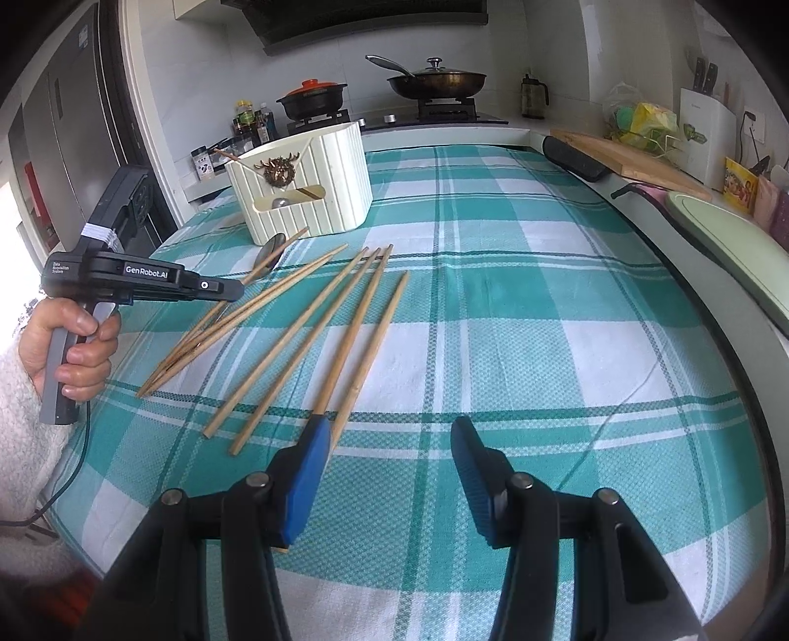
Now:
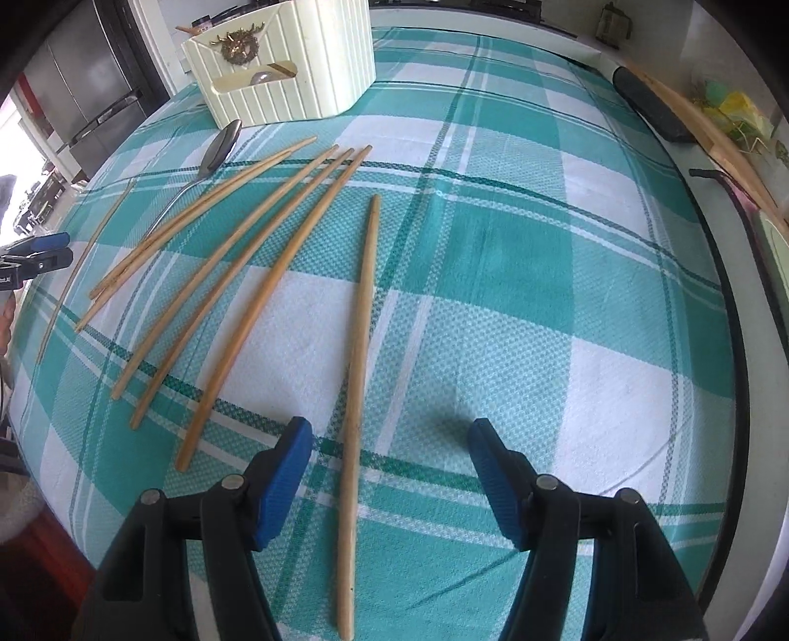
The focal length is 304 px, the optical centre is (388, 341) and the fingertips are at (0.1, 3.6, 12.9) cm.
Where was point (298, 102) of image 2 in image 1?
[326, 219]
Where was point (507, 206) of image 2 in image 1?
[494, 263]
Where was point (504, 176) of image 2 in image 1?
[486, 247]
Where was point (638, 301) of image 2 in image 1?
[597, 290]
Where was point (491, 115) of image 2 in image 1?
[465, 210]
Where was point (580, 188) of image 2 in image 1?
[538, 240]
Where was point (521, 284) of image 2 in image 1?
[518, 301]
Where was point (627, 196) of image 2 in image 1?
[572, 234]
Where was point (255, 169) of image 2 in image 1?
[306, 269]
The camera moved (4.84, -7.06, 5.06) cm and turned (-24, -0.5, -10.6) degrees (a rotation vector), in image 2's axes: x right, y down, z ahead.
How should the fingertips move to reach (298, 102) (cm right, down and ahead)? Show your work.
Same point in image 1: (326, 219)
Lens distortion: too large to triangulate
Depth by eye ~ 19.8 cm
Right of the camera ~ -8.0 cm
Down from the camera ~ -21.2 cm
Offset = (right, down, depth) - fingertips = (-8.0, -21.2, 19.8) - (0.1, 3.6, 12.9) = (-8.1, -24.8, 6.9) cm
Between the fingers? no
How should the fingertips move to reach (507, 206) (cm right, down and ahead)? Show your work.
Same point in image 1: (494, 263)
Lens distortion: too large to triangulate
Depth by eye ~ 16.4 cm
Right of the camera ~ 7.3 cm
Down from the camera ~ -8.3 cm
Offset = (right, down, depth) - fingertips = (7.3, -8.3, 16.4) - (0.1, 3.6, 12.9) = (7.2, -11.9, 3.5) cm
Between the fingers? no
